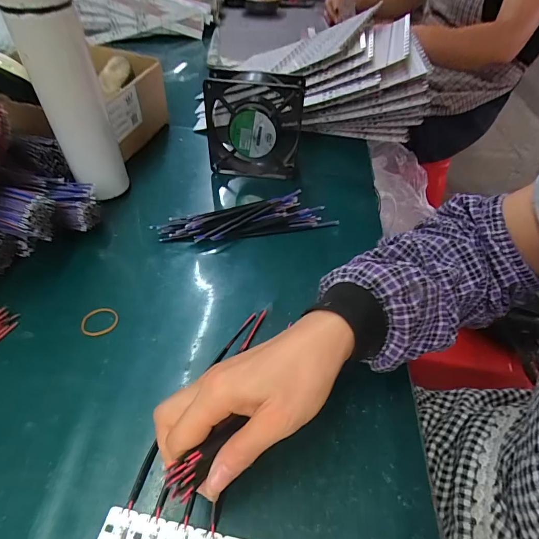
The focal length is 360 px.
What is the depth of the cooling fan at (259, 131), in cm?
48.2
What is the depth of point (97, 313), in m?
0.35
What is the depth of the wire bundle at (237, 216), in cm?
44.8
